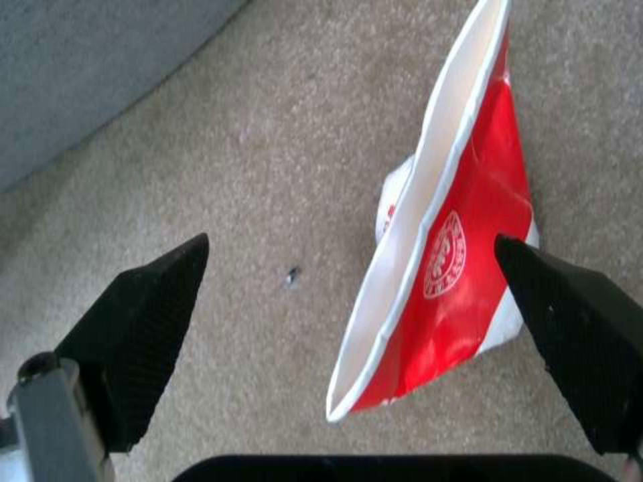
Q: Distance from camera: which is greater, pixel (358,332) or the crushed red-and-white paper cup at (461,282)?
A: the crushed red-and-white paper cup at (461,282)
